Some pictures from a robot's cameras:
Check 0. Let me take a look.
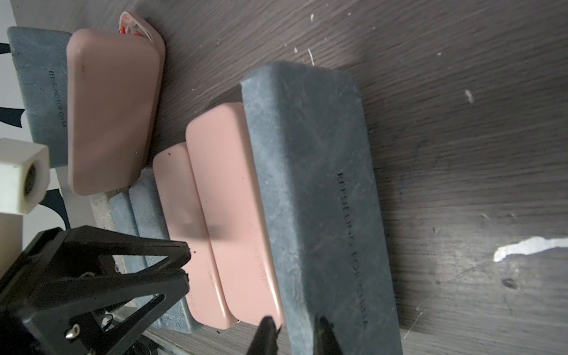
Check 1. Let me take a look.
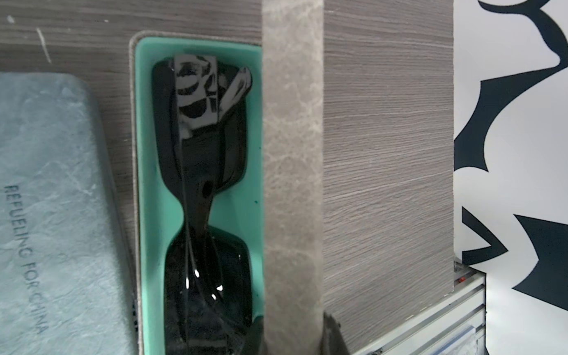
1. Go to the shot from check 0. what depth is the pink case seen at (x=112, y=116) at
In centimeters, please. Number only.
26.3
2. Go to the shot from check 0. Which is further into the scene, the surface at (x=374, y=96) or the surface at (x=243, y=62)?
surface at (x=243, y=62)
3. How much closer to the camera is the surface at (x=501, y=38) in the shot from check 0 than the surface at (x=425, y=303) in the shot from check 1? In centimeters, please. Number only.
20.4
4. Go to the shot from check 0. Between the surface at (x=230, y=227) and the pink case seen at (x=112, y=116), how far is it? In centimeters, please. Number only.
15.1
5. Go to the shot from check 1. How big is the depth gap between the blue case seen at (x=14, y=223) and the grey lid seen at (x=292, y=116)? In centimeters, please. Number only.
6.3
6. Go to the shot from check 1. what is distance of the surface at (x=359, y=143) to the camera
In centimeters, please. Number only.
24.9
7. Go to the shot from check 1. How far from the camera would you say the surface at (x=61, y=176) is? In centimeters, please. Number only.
13.3
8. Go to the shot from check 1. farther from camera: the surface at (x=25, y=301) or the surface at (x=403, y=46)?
surface at (x=403, y=46)
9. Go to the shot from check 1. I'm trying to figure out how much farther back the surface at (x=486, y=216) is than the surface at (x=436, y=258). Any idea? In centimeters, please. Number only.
6.4
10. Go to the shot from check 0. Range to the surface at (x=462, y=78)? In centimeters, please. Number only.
12.6
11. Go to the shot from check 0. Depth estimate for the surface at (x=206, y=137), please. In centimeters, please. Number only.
21.9
